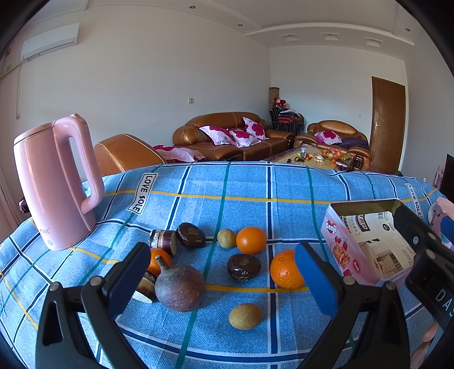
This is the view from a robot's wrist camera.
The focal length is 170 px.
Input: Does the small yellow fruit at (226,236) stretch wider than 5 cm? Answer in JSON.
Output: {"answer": false}
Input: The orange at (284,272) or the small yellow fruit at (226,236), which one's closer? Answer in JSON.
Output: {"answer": "orange"}
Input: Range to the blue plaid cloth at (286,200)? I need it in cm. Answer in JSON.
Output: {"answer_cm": 28}
